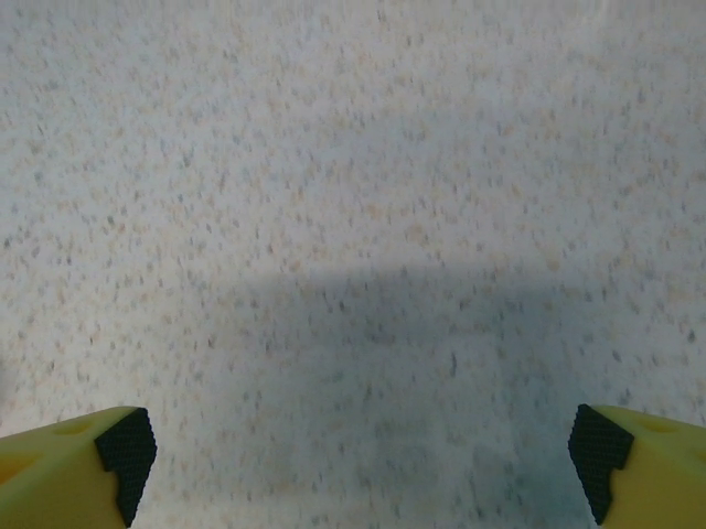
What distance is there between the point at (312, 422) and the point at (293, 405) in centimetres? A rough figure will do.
1 centimetre
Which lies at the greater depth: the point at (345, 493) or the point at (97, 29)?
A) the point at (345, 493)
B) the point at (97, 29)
B
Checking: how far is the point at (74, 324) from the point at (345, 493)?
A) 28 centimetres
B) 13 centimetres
B
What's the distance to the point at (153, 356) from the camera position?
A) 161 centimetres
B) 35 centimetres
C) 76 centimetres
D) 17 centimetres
D
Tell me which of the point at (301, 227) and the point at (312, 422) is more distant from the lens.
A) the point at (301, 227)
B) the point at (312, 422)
A
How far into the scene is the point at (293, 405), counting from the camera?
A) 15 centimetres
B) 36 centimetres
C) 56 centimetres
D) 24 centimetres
A
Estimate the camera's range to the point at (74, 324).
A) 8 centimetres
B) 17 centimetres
B
